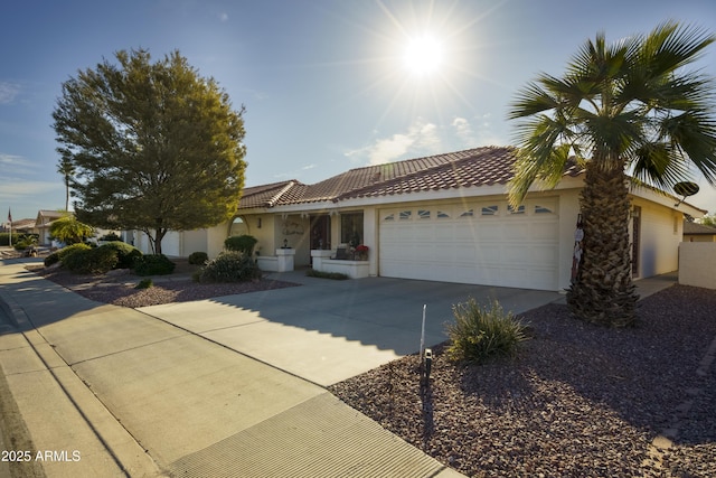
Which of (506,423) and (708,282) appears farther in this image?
(708,282)

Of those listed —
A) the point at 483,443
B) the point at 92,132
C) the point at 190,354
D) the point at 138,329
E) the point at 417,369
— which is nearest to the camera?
the point at 483,443

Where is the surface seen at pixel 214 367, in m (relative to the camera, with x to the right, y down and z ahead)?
(-1.87, 1.68, 4.80)

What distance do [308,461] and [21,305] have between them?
406 inches

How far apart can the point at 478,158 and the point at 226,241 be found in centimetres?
1156

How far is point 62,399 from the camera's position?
405 cm

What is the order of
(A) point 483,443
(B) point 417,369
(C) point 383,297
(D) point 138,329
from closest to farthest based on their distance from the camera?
1. (A) point 483,443
2. (B) point 417,369
3. (D) point 138,329
4. (C) point 383,297

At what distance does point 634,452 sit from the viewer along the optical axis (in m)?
2.81

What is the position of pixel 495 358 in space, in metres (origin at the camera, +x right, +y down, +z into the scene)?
(1.69, 1.48, 4.55)

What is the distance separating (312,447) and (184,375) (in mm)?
2394

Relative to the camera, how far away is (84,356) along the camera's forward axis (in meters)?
5.42

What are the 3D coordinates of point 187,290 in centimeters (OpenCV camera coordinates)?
(-504, 152, 1089)

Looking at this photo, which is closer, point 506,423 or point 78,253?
point 506,423

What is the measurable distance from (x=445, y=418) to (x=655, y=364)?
10.8 feet

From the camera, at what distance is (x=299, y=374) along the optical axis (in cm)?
448

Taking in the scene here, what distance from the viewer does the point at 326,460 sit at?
282 centimetres

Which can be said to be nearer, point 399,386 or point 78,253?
point 399,386

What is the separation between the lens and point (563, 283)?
9305mm

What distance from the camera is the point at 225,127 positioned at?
1644 centimetres

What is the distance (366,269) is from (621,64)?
30.7 feet

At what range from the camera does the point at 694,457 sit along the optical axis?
274 centimetres

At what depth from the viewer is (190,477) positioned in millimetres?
2699

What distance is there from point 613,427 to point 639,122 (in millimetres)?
4647
